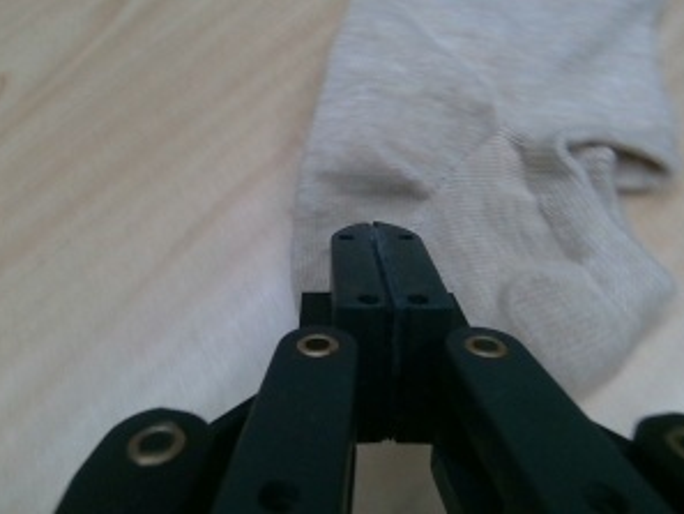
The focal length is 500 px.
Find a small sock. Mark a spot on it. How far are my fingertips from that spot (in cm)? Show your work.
Where the fingertips would meet: pixel (365, 271), depth ~ 11.4 cm
Small sock: pixel (494, 114), depth ~ 11.9 cm
Forward = object depth - fingertip depth = 11.9 - 11.4 = 0.5 cm
Right of the fingertips ~ 3.1 cm
Down from the fingertips ~ -3.7 cm
Total distance = sqrt(forward**2 + right**2 + down**2) = sqrt(0.5**2 + 3.1**2 + (-3.7)**2) = 4.9 cm
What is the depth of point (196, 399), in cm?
10.9
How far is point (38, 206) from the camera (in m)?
0.138
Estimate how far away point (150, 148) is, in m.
0.143
